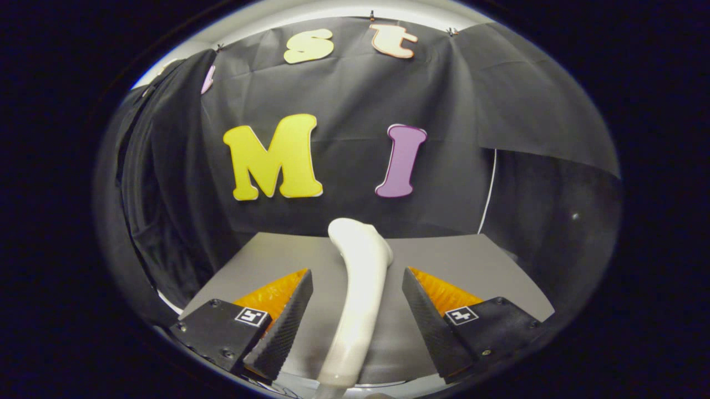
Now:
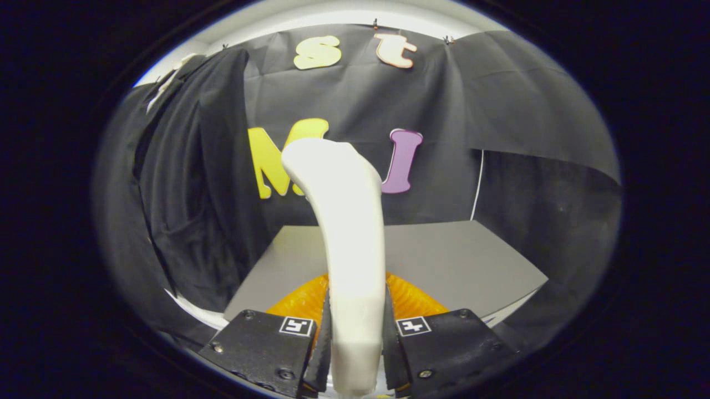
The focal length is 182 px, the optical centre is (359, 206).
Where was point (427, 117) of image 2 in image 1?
[432, 111]
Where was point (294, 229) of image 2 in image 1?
[267, 237]
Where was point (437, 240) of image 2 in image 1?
[431, 259]
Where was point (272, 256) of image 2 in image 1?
[234, 267]
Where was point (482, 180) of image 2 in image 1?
[494, 183]
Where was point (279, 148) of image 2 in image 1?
[265, 147]
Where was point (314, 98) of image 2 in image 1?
[303, 93]
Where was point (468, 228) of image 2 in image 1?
[473, 243]
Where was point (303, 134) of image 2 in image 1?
[290, 132]
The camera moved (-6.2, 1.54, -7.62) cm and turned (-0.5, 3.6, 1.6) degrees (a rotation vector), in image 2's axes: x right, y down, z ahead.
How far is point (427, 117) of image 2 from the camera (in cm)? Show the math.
Match in image 1: (432, 111)
Lens distortion: too large to triangulate
Depth ~ 60.7 cm
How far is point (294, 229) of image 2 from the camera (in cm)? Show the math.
Match in image 1: (267, 237)
Lens distortion: too large to triangulate
Depth ~ 41.7 cm
